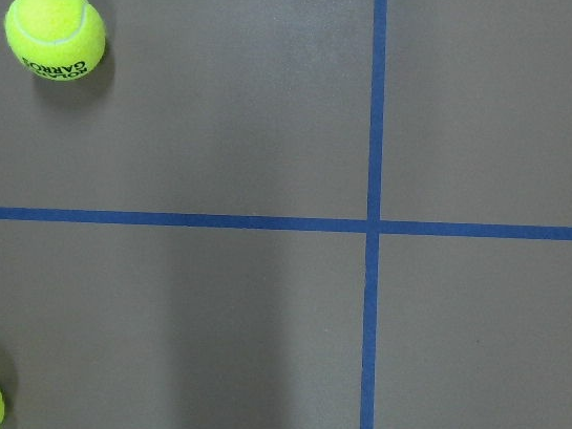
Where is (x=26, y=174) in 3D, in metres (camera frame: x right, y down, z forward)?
(-0.214, -0.033, 0.397)

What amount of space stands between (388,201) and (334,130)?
0.071 meters

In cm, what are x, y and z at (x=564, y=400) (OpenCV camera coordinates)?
(21.2, 14.2, 37.2)

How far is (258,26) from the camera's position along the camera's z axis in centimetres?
39.1

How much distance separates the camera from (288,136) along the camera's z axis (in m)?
0.387

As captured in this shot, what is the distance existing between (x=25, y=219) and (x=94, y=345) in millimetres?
118

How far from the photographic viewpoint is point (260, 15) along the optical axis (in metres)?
0.391

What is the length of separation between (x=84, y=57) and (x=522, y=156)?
1.125 feet

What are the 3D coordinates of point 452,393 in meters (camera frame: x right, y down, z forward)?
(0.128, 0.138, 0.376)

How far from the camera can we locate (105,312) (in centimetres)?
39.1

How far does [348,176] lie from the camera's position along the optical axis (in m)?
0.384

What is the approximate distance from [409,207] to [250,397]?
195mm

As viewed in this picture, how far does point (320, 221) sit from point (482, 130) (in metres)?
0.145

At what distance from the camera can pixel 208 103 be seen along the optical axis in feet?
1.283

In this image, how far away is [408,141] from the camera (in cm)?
38.2

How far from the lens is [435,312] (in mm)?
378

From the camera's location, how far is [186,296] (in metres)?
0.388

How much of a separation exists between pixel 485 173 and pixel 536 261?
0.256ft
